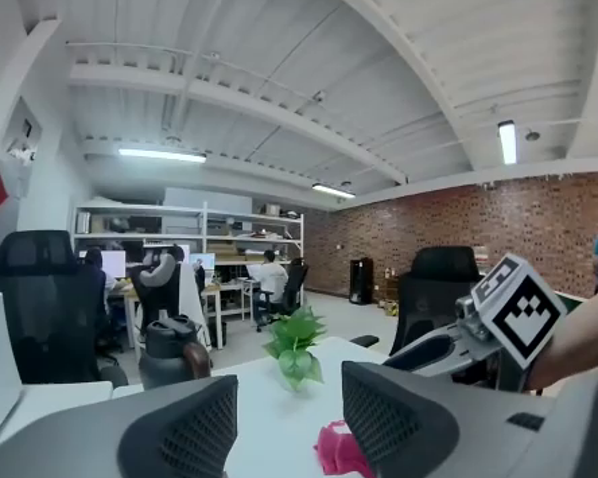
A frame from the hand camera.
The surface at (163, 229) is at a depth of 3.4 m.
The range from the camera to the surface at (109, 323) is 1.4 m.
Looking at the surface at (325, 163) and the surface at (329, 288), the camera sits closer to the surface at (325, 163).
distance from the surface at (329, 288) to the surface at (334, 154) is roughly 3.3 m
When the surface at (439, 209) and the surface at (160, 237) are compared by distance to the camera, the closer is the surface at (160, 237).
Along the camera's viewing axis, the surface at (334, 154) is 3.4 m out.
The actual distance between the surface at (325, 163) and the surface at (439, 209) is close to 2.5 m.
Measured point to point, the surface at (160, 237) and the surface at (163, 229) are 1.2 m apart.
